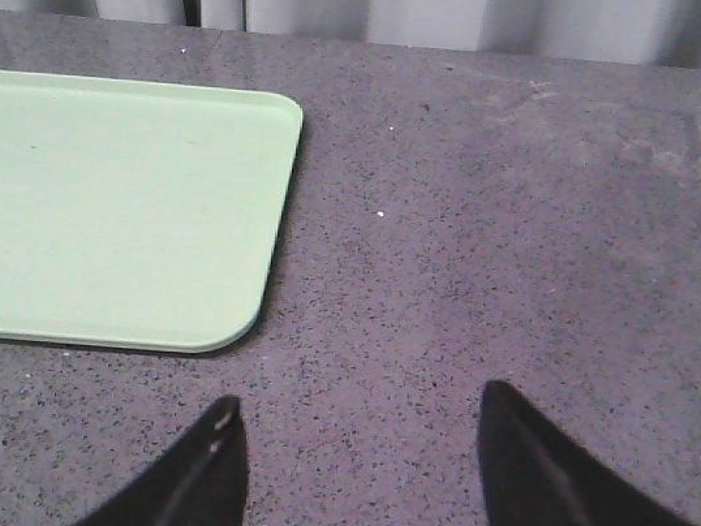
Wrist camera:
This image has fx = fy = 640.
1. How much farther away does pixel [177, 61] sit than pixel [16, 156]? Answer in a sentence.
It's 11.5 cm deeper.
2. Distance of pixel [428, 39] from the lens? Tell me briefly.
Approximately 62.4 cm.
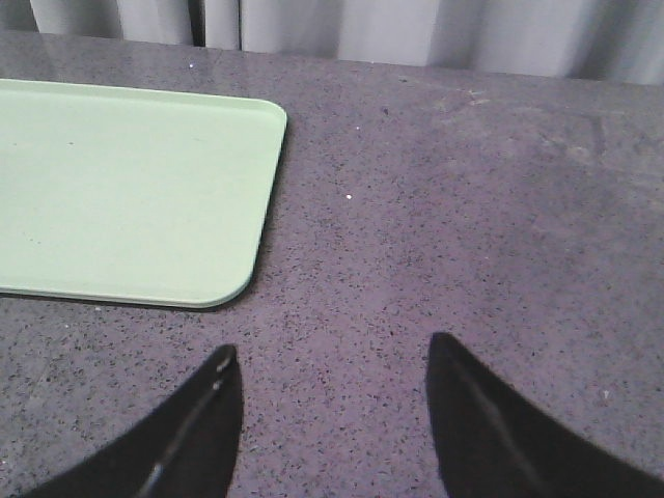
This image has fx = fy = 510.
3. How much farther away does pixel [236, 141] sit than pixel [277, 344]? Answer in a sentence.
It's 15.5 cm deeper.
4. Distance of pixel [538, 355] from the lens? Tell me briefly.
Approximately 33.4 cm.
